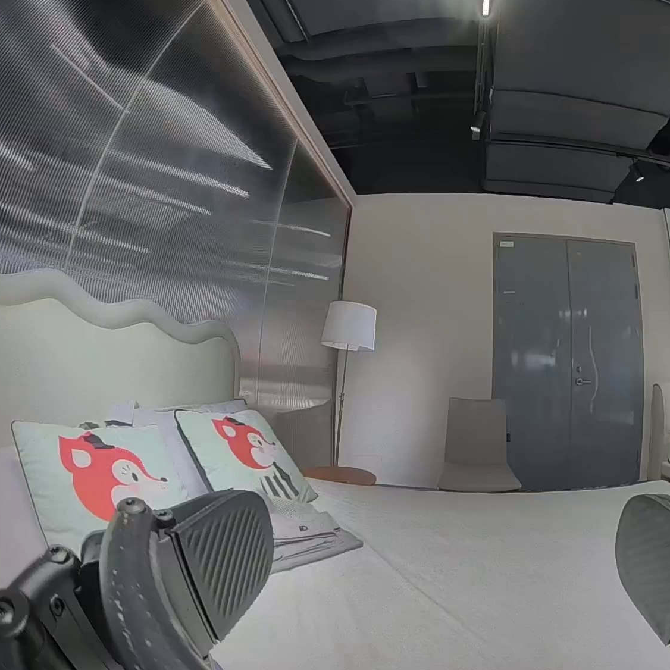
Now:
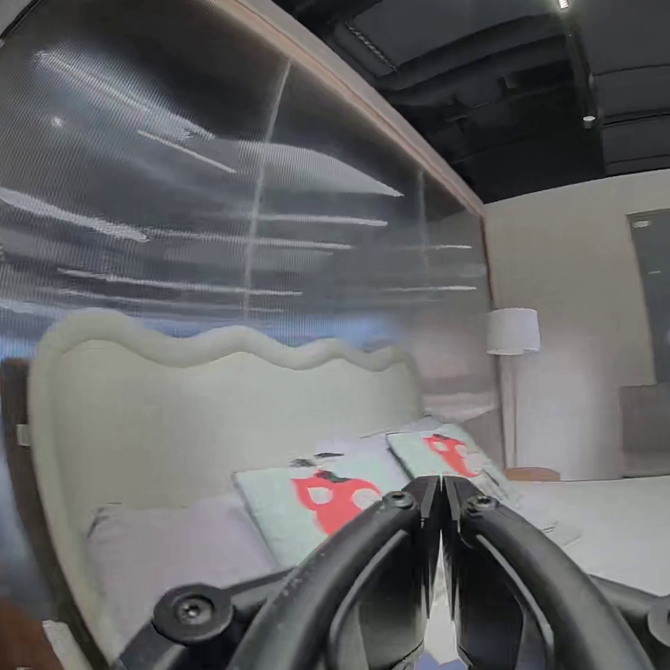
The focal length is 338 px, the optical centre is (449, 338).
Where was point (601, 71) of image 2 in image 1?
[503, 87]
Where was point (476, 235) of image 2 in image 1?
[340, 224]
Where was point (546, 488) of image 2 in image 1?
[346, 491]
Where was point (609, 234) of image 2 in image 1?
[472, 248]
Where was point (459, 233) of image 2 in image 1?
[322, 219]
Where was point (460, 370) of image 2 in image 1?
[294, 359]
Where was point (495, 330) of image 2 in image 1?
[332, 322]
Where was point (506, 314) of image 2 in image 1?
[345, 307]
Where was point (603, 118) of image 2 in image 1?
[492, 133]
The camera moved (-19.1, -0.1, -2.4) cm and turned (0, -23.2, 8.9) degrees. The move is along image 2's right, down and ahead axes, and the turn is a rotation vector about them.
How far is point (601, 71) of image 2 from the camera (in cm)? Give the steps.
In image 1: (503, 87)
Lens distortion: too large to triangulate
Depth by eye ≈ 155.4 cm
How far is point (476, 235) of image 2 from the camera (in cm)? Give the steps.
In image 1: (340, 224)
Lens distortion: too large to triangulate
Depth by eye ≈ 307.6 cm
